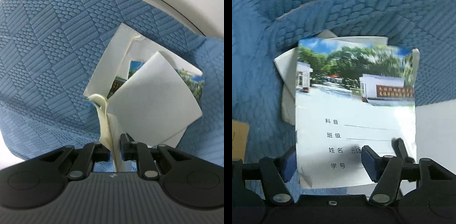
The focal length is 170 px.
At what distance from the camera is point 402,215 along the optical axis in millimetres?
52

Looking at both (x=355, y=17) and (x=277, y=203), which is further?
(x=355, y=17)

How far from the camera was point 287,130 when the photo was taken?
10.84 inches

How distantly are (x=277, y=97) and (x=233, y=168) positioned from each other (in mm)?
187

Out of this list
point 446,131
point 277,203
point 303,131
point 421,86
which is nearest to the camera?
point 277,203

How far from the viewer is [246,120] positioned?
200 mm

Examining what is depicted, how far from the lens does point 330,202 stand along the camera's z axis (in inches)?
2.49

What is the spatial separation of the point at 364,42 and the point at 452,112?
1.461ft

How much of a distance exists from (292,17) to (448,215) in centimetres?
25.2

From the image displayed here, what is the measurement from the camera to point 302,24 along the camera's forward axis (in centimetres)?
20.8

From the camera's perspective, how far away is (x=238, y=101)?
19.0 cm

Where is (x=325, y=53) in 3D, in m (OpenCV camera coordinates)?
(-0.022, -0.072, 0.208)

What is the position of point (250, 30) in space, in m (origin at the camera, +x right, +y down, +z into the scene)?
(-0.129, -0.116, 0.201)

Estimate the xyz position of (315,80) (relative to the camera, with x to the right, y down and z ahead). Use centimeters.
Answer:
(-3.2, -3.6, 19.6)

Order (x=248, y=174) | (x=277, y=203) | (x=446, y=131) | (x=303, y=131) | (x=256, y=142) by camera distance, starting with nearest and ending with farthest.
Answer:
1. (x=277, y=203)
2. (x=248, y=174)
3. (x=303, y=131)
4. (x=256, y=142)
5. (x=446, y=131)

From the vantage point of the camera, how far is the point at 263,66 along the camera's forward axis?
228mm

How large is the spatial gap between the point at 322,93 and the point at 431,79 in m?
0.251

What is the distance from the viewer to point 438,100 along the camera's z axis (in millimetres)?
395

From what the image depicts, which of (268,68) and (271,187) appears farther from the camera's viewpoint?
(268,68)

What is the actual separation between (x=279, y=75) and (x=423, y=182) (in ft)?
0.818

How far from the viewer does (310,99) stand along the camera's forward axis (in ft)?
0.615

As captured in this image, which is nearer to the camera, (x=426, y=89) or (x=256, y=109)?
(x=256, y=109)
